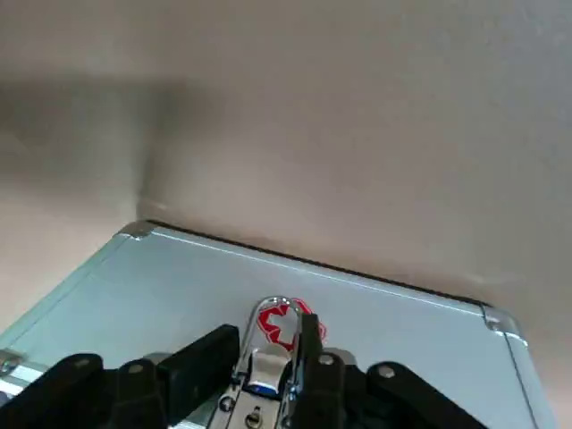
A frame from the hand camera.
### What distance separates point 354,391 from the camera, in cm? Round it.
10 cm.

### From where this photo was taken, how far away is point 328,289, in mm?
195 mm.

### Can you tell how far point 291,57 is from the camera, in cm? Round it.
16 cm.

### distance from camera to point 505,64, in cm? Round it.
14 cm.

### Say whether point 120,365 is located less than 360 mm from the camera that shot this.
Yes.

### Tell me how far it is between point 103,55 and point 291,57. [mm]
102 mm.

